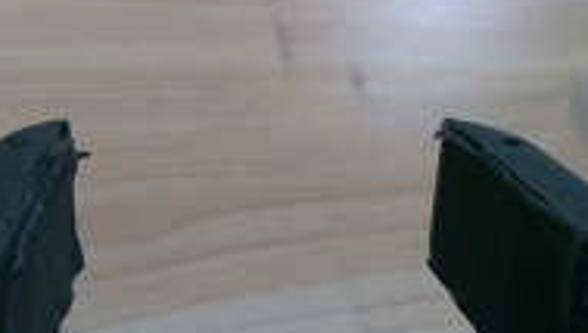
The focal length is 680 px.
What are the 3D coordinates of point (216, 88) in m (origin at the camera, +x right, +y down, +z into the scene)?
(-0.024, -0.023, 0.200)

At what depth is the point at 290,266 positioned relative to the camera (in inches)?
6.70

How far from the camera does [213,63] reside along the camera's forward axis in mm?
205

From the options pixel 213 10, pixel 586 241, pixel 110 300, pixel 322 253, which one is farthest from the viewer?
pixel 213 10

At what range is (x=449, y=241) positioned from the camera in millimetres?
106

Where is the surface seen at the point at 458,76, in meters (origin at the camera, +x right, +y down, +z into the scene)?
(0.051, -0.029, 0.225)

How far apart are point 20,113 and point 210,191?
0.057 metres

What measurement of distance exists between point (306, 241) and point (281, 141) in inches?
1.27

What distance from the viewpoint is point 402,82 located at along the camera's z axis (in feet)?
0.718

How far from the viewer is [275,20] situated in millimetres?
224

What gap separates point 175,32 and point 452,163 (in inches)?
5.14

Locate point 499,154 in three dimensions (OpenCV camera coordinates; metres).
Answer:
(0.026, -0.002, 0.094)

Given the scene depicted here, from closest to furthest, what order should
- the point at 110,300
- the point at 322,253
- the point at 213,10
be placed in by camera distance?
the point at 110,300 < the point at 322,253 < the point at 213,10

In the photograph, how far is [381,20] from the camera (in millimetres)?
235

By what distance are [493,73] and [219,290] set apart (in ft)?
0.401

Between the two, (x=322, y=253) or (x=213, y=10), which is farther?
(x=213, y=10)

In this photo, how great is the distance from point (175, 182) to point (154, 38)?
0.054 meters

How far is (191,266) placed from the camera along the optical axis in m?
0.164

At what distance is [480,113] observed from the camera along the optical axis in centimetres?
21.7

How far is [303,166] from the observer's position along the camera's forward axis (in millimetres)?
190

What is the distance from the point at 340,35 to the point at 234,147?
6.2 cm

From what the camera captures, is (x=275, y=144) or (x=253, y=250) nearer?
(x=253, y=250)
